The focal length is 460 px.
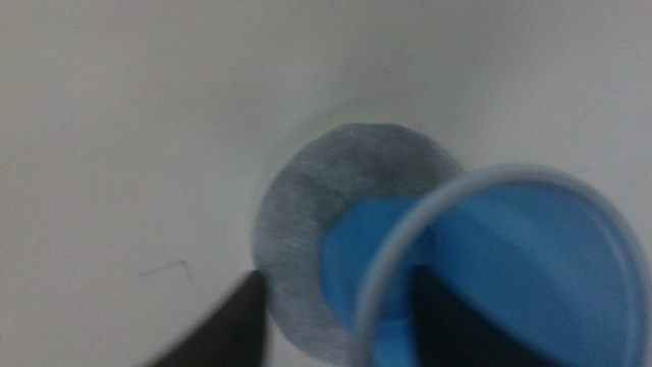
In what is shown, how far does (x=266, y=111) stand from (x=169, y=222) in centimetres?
5.0

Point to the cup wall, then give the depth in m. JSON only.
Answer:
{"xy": [379, 275], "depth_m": 0.167}

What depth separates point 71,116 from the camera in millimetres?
145

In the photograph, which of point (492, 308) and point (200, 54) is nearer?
point (200, 54)

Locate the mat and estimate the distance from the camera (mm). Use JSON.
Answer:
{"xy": [305, 224], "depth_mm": 161}

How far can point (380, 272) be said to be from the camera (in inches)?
6.57

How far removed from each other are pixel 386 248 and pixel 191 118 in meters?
0.082

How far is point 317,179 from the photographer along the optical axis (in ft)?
0.528

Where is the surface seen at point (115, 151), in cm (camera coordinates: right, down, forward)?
(-6.9, -1.1, 14.9)

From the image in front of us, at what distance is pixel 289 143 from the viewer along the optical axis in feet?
0.521

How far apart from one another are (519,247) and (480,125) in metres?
0.050

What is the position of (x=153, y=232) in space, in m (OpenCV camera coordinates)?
(-0.059, 0.016, 0.153)

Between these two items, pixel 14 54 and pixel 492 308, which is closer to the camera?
pixel 14 54

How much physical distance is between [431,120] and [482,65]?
0.100 feet

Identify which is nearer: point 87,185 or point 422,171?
point 87,185

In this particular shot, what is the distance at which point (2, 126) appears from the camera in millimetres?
140

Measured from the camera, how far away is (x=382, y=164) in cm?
16.6

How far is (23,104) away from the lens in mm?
142

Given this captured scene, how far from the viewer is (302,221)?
0.526ft
